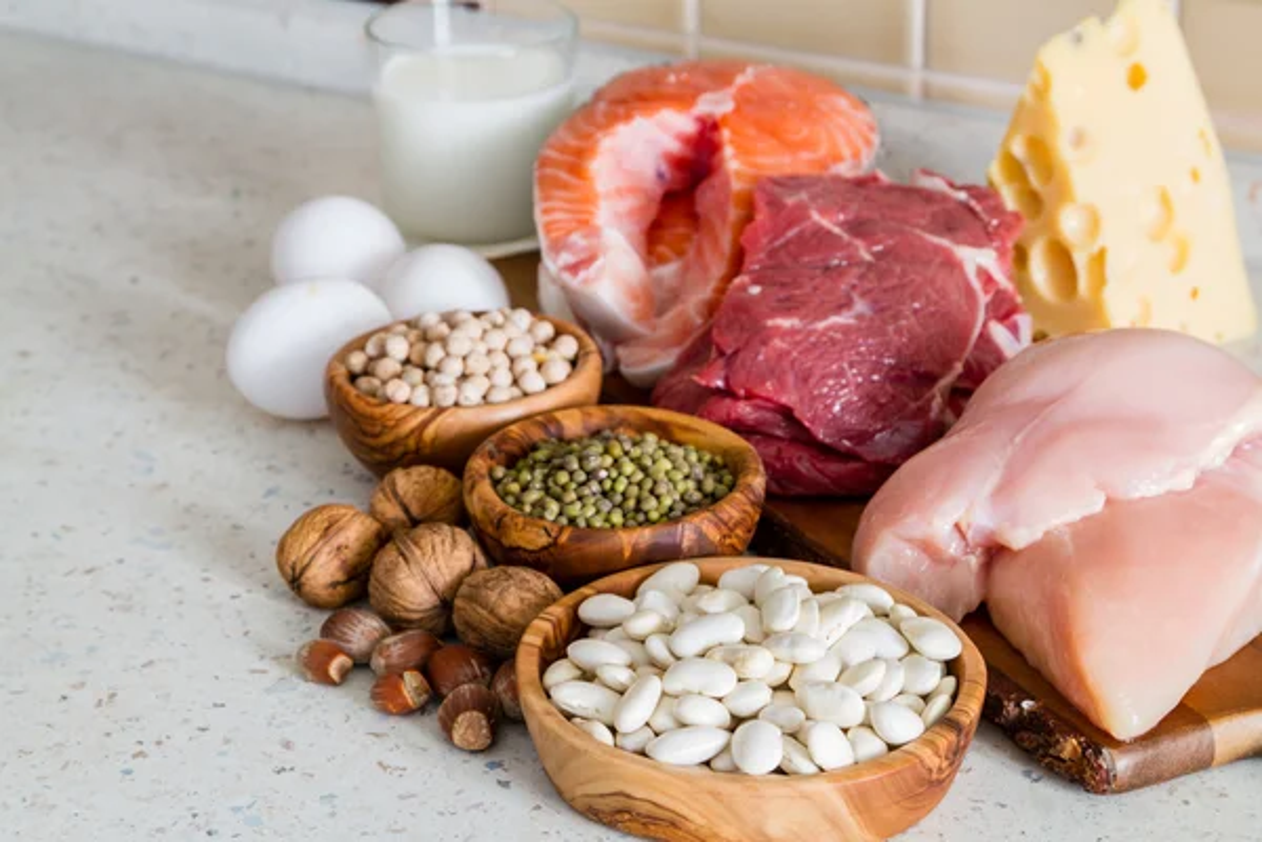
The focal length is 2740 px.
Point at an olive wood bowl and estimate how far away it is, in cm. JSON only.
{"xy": [613, 544], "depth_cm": 82.2}
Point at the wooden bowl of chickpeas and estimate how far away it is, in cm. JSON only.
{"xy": [453, 384], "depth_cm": 90.1}
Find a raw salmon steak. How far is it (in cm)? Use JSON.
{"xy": [678, 192], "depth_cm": 103.9}
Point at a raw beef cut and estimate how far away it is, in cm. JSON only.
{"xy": [857, 325], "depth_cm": 90.7}
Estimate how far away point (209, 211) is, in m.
1.195
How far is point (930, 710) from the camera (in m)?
0.755
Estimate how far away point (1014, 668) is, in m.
0.807
